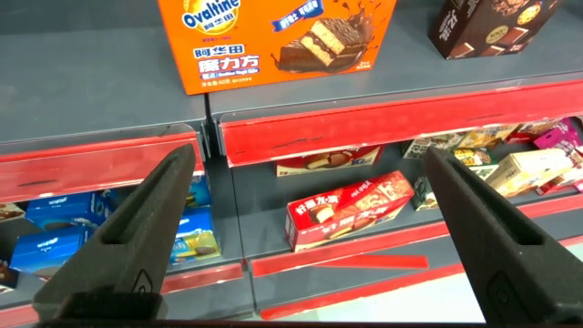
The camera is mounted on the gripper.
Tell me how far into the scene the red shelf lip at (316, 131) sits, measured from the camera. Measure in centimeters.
Around 26.6cm.
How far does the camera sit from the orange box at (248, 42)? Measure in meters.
That's 0.229m.
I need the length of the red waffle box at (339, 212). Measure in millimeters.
Somewhere around 257mm.
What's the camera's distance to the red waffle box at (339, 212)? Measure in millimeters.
The red waffle box at (339, 212) sits about 535mm away.
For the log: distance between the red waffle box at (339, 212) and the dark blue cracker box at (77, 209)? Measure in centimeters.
Best guess: 43.3cm.
